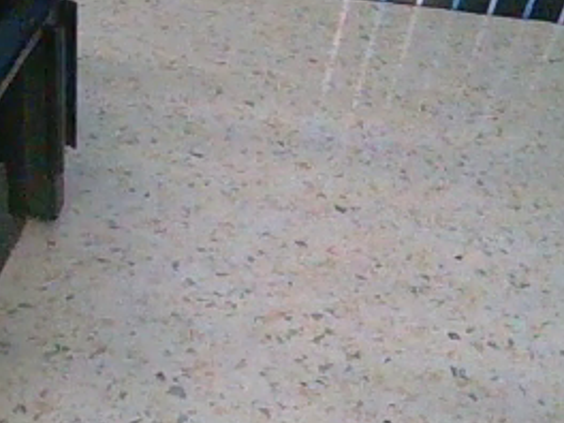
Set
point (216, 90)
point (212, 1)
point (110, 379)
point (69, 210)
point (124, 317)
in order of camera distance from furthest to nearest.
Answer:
point (212, 1)
point (216, 90)
point (69, 210)
point (124, 317)
point (110, 379)

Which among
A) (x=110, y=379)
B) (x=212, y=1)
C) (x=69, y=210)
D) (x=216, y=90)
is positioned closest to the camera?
(x=110, y=379)

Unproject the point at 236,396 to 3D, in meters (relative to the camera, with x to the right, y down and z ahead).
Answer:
(-0.013, 0.051, 0.230)

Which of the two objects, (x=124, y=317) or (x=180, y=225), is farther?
(x=180, y=225)

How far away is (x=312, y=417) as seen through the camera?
0.751 ft

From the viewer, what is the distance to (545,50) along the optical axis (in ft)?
1.448

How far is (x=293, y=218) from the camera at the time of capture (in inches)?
11.80

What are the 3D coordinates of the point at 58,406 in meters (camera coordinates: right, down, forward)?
(-0.060, 0.052, 0.215)

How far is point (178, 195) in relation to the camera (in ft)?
0.984

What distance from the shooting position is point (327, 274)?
0.279 metres

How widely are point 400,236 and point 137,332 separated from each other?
0.105m

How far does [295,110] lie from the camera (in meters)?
0.359

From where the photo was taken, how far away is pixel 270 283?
0.887 ft

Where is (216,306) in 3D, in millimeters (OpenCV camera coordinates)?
(-20, 29, 258)

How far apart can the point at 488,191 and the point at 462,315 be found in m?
0.075

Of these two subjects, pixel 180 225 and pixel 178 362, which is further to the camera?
pixel 180 225

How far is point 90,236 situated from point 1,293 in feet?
0.129

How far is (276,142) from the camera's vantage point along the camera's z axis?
0.337 metres

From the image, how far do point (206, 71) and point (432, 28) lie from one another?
5.10 inches

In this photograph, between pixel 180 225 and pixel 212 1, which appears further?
pixel 212 1

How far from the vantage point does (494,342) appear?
26.6 centimetres

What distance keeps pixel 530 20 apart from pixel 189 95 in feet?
0.669

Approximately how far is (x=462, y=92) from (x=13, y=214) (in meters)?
0.221
